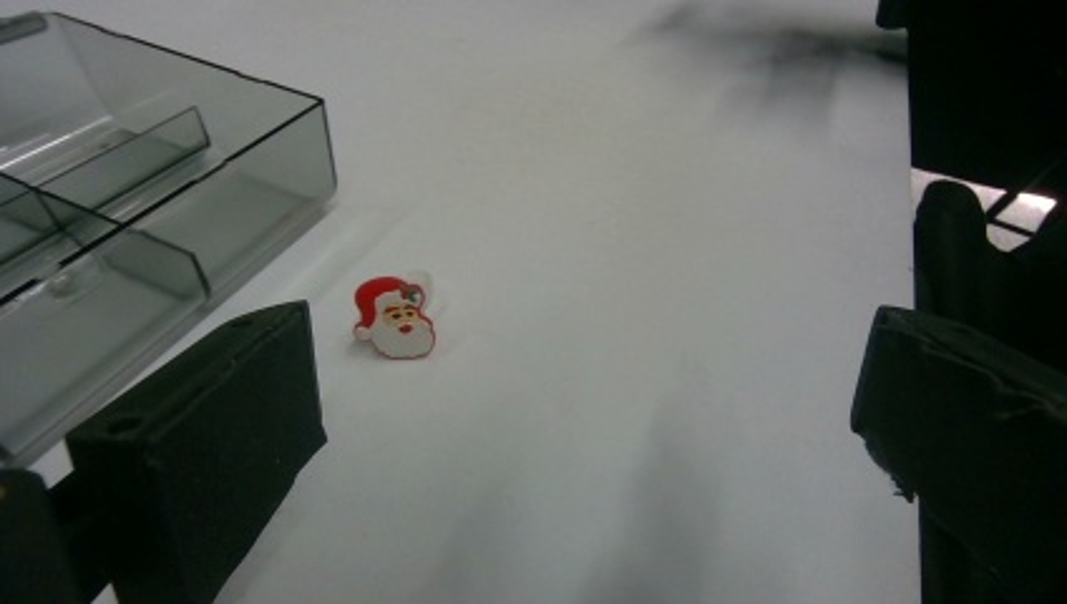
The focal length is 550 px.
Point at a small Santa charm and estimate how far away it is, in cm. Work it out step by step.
Pixel: (393, 323)
Opposite edges: (360, 320), (423, 316)
Span in pixels = √((423 - 360)² + (320 - 316)²) = 63 px
True span ≈ 1.8 cm
Distance from the camera = focal length · true span / span in pixels = 550 · 1.8 / 63 = 15.7 cm
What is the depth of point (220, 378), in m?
0.06
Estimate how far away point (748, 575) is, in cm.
13.3
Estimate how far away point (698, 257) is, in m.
0.21
